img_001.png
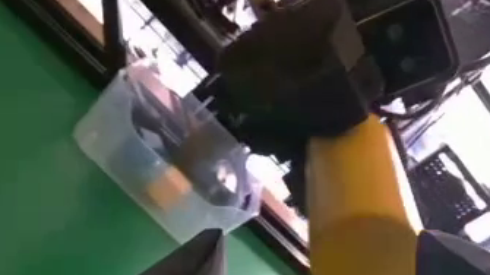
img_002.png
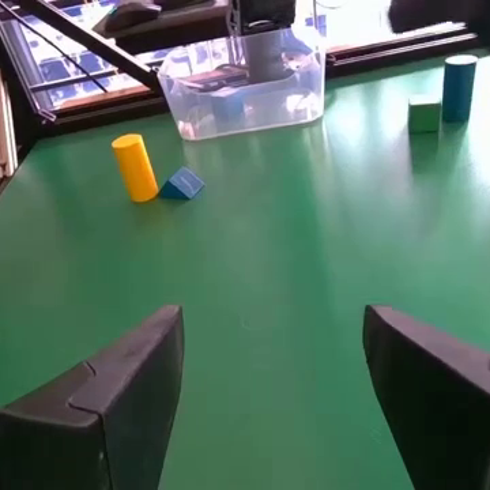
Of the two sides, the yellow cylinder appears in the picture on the left.
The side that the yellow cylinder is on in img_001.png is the right.
